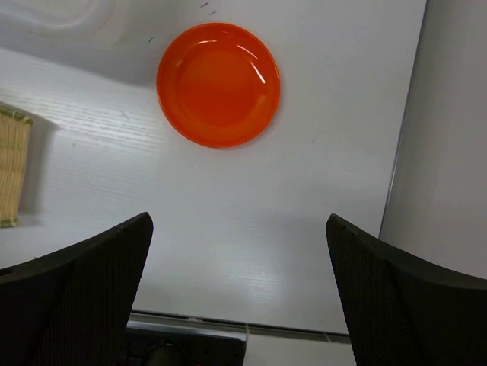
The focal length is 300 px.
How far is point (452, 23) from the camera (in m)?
0.389
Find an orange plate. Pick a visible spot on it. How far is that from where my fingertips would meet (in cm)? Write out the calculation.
Where the fingertips would meet: at (238, 219), depth ≈ 14.9 cm
Orange plate: at (218, 87), depth ≈ 37.3 cm
Forward = object depth - fingertip depth = 37.3 - 14.9 = 22.4 cm
Right of the fingertips ≈ -3.4 cm
Down from the fingertips ≈ -13.6 cm
Total distance = √(forward² + right² + down²) = √(22.4² + (-3.4)² + (-13.6)²) = 26.4 cm
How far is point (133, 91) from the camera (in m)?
0.366
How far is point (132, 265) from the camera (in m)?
0.124
